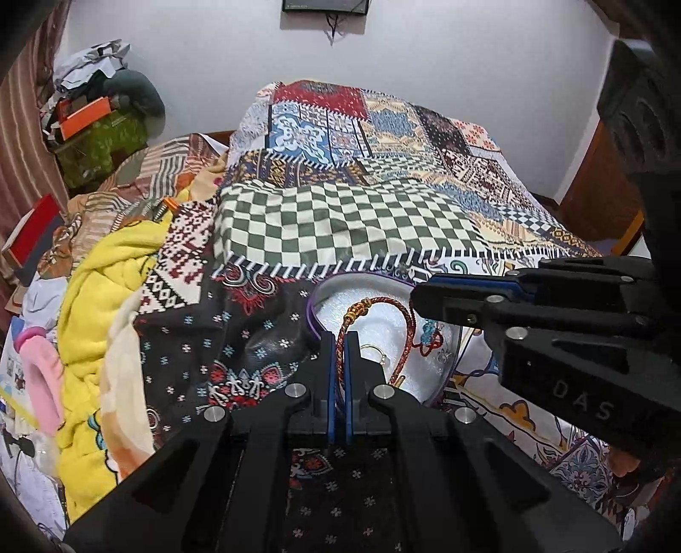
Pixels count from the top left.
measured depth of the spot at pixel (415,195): 26.9 centimetres
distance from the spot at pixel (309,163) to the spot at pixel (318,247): 28.1 centimetres
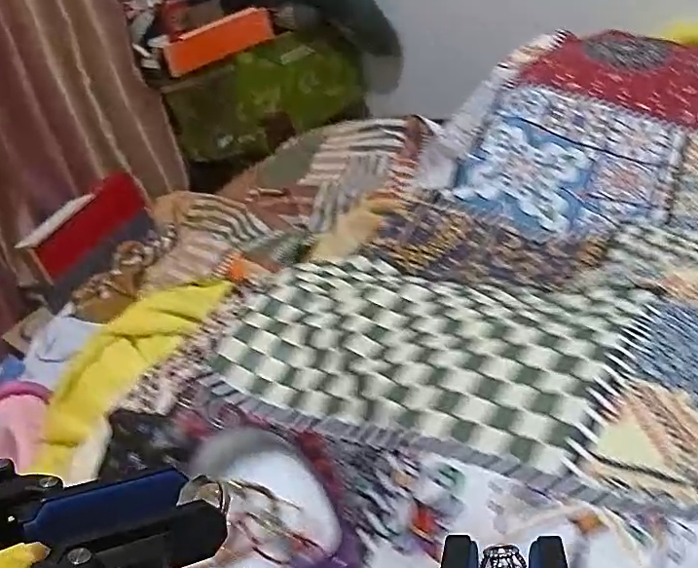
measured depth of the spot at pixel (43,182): 167.5 centimetres
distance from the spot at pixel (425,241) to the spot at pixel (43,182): 155.0 centimetres
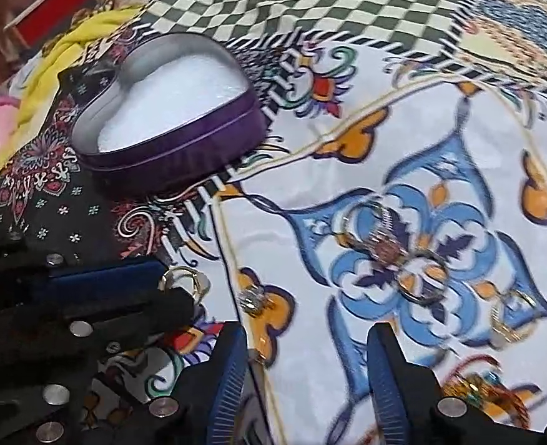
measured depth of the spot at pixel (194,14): 27.4 centimetres
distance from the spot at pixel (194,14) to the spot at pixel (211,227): 20.2 centimetres
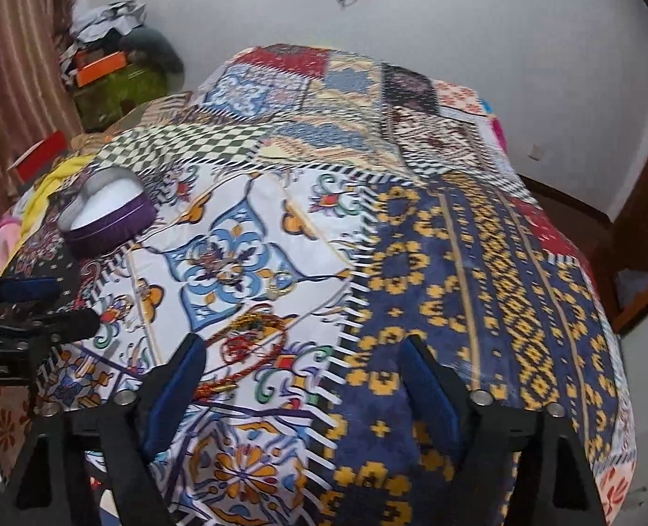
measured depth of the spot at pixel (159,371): 7.6 centimetres
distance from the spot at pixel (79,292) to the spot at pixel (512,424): 28.0 centimetres
